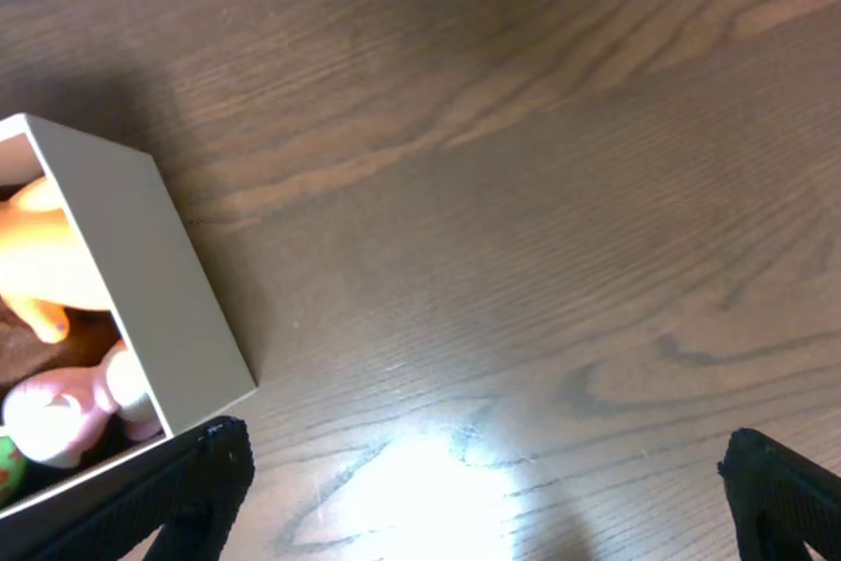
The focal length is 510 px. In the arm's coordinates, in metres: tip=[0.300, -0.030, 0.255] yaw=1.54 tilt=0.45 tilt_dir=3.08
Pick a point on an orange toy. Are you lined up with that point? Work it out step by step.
Orange toy: at (45, 279)
Spot straight below the gripper: (478, 333)
Gap right in the picture: about -0.254 m
Gap up in the picture: about 0.035 m
Picture right, in the arm's axes = (cos(yaw), sin(yaw)) = (cos(1.54), sin(1.54)) = (0.031, 1.000)
Picture up, in the arm's axes = (-sin(yaw), cos(yaw)) = (-1.000, 0.031)
Move = gap right * picture right + gap up * picture up = -0.254 * (0.031, 1.000) + 0.035 * (-1.000, 0.031) = (-0.043, -0.253) m
Target = tip + move = (0.300, -0.030) + (-0.043, -0.253) = (0.257, -0.283) m
Length of the move = sqrt((-0.043)^2 + (-0.253)^2) = 0.257 m
Lined up (within 0.02 m)? 0.257 >= 0.02, so no
